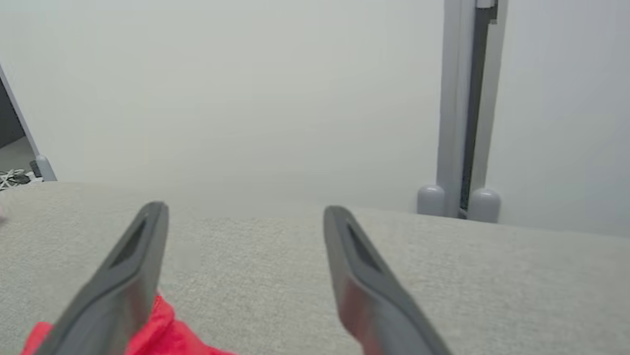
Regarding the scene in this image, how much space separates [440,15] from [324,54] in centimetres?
15.8

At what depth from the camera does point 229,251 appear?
1.048ft

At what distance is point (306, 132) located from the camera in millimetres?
662

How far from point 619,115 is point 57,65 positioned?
974 mm

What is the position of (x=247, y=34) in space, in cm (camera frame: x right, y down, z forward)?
(-10.6, -22.4, 61.9)

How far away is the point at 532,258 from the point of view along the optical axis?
0.30 meters

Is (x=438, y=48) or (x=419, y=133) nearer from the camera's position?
(x=438, y=48)

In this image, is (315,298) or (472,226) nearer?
(315,298)

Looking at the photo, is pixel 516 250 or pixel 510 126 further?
pixel 510 126

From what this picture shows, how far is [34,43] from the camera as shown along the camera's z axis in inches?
31.26

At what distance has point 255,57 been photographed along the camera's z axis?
632 millimetres

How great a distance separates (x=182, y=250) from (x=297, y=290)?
113 millimetres

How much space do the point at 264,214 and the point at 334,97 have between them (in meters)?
0.29

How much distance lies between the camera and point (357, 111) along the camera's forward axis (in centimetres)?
61.8

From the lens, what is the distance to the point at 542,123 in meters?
0.54

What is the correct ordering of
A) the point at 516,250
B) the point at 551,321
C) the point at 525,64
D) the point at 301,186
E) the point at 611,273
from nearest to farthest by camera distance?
the point at 551,321
the point at 611,273
the point at 516,250
the point at 525,64
the point at 301,186

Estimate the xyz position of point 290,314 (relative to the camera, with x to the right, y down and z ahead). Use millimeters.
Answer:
(-16, 87, 250)

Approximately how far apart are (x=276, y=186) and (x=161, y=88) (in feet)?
0.95

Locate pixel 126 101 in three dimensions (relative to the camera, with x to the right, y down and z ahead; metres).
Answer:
(-0.390, -0.161, 0.776)

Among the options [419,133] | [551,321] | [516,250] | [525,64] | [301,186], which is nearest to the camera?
[551,321]

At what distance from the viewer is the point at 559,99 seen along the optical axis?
0.53 meters

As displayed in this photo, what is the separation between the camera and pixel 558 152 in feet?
1.82

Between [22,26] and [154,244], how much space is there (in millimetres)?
982
